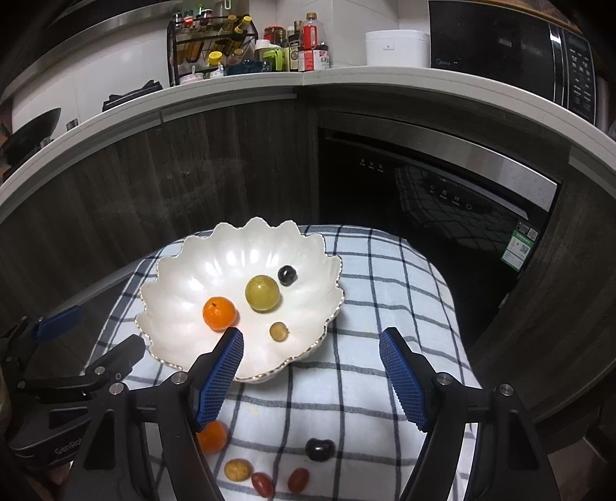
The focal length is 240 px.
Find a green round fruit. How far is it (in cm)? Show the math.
Pixel: (261, 293)
Opposite edges: (254, 276), (270, 309)
Apparent span = √((270 − 254)² + (309 − 276)²) = 37 px
Real span ≈ 5.0 cm
Depth = focal length × real span / apparent span = 240 × 5.0 / 37 = 32.4 cm
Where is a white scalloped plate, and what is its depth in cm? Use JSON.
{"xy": [219, 263], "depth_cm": 38.4}
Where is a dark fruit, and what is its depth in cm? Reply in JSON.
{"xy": [319, 451], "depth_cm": 17.3}
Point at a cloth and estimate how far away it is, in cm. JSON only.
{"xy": [337, 394], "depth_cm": 23.7}
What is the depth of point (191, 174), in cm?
49.4
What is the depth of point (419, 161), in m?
0.403
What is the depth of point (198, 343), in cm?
28.0
